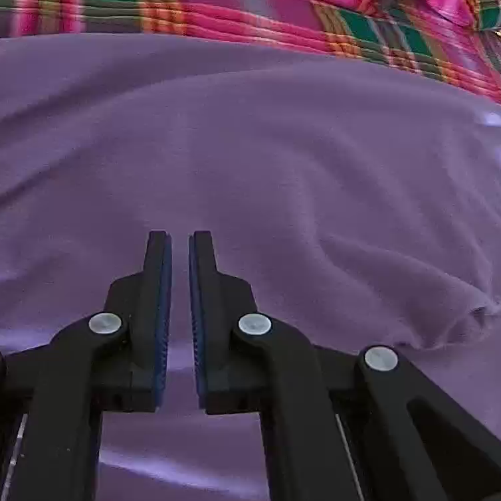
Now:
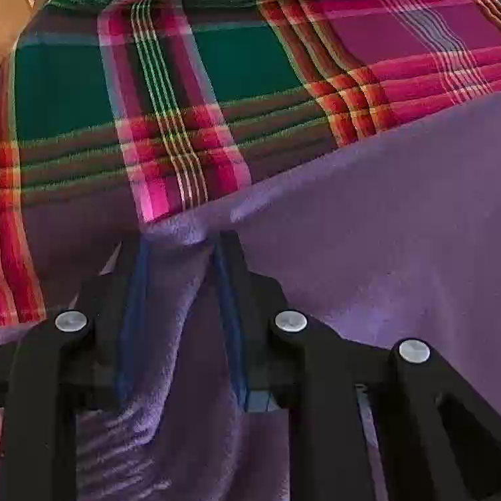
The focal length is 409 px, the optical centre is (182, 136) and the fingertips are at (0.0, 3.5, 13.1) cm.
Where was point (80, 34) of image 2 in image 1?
out of view
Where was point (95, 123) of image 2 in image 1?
out of view
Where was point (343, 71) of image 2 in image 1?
[168, 1]
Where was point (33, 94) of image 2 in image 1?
out of view
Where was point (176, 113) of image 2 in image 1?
out of view
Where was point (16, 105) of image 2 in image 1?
out of view
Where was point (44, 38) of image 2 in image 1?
out of view
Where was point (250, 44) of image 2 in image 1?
out of view
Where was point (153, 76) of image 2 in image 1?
out of view
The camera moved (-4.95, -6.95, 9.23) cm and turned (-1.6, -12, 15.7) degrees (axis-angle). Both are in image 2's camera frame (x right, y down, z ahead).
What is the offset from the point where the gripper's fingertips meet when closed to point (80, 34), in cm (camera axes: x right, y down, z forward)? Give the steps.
In image 1: out of view, so can't triangulate
Estimated depth ≈ 15.6 cm
Right of the camera ≈ -4.1 cm
Down from the camera ≈ -4.1 cm
From the fingertips = (right, down, depth) - fingertips = (-4.1, -4.1, 15.6) - (0.0, 3.5, 13.1) = (-4.1, -7.6, 2.5) cm
Between the fingers? no
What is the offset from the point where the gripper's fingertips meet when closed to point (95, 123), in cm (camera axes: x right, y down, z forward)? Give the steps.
In image 1: out of view, so can't triangulate
Estimated depth ≈ 14.6 cm
Right of the camera = (x - centre x) · depth / focal length = (95 - 182) · 14.6 / 409 = -3.1 cm
Down from the camera = (y - centre y) · depth / focal length = (123 - 136) · 14.6 / 409 = -0.5 cm
From the fingertips = (right, down, depth) - fingertips = (-3.1, -0.5, 14.6) - (0.0, 3.5, 13.1) = (-3.1, -4.0, 1.5) cm
Between the fingers? no
